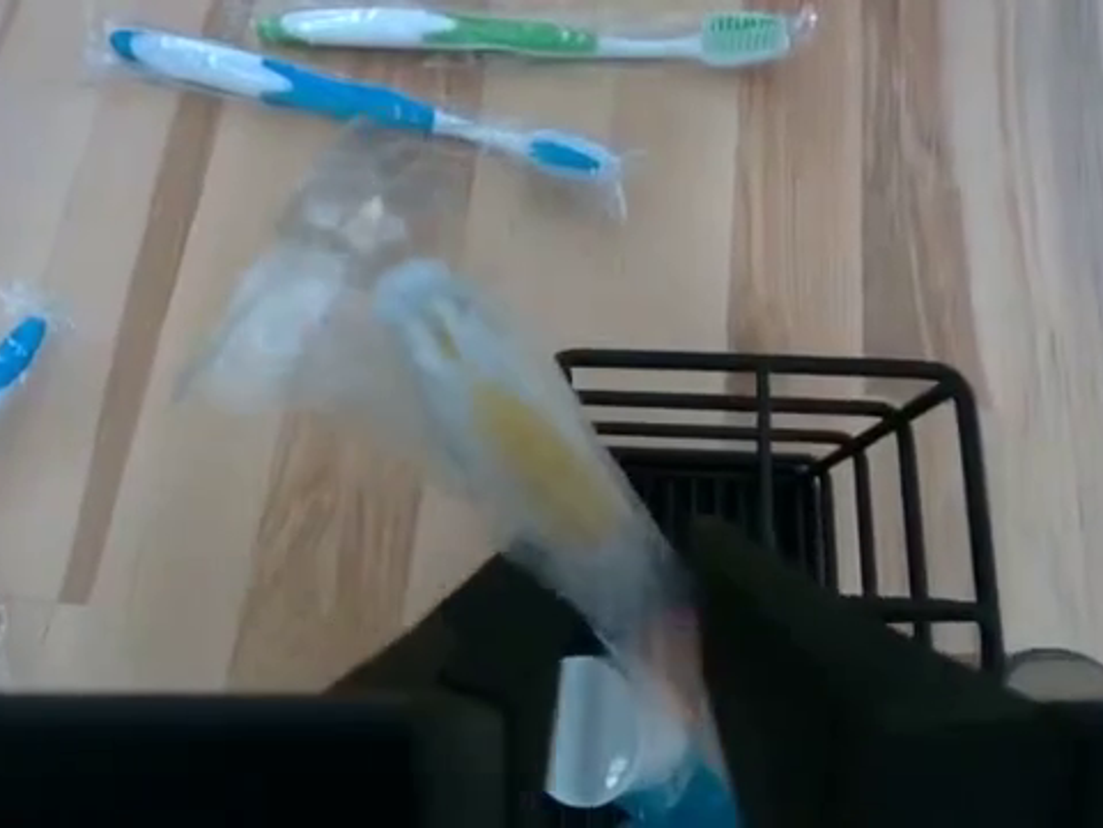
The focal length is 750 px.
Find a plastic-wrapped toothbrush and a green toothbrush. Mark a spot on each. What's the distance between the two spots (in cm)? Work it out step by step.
Plastic-wrapped toothbrush: at (196, 60), depth ≈ 25.4 cm
Green toothbrush: at (743, 37), depth ≈ 25.9 cm
Difference across the image ≈ 18.9 cm
Depth difference = 25.9 - 25.4 = 0.5 cm
Total distance = √(difference across the image² + depth difference²) = √(18.9² + 0.5²) = 18.9 cm
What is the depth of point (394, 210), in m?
0.246
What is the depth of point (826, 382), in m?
0.233
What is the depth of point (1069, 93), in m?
0.263
